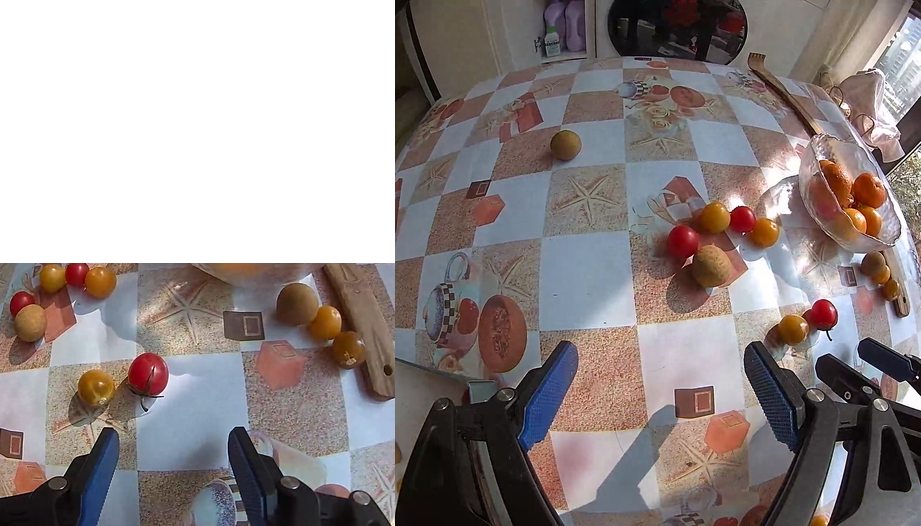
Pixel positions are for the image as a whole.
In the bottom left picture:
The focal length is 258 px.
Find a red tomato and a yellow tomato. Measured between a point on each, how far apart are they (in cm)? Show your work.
Red tomato: pixel (148, 375), depth ≈ 13.0 cm
Yellow tomato: pixel (96, 388), depth ≈ 13.5 cm
Difference in the image plane ≈ 3.0 cm
Depth difference = 13.5 − 13.0 = 0.5 cm
Total distance = √(difference in the image plane² + depth difference²) = √(3.0² + 0.5²) = 3.0 cm
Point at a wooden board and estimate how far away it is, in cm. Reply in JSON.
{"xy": [363, 318], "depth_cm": 13.2}
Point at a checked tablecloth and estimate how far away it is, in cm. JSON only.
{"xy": [187, 376], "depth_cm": 14.8}
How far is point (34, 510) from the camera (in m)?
0.062
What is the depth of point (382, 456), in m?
0.114
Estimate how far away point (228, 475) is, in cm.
12.9
